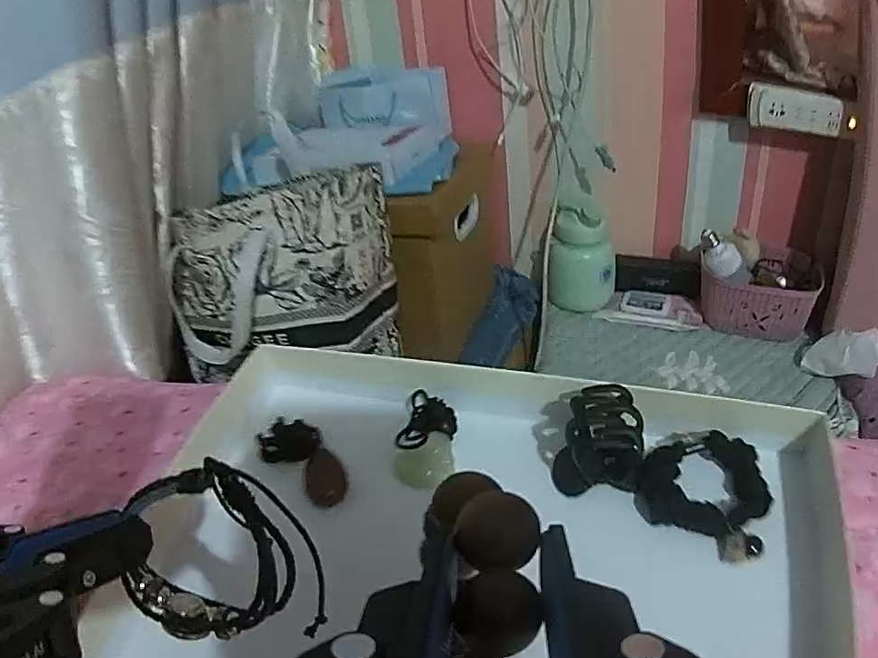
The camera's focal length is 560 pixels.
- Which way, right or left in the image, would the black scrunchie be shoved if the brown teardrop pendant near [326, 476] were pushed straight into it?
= right
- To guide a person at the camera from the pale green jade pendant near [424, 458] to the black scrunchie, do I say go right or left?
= right
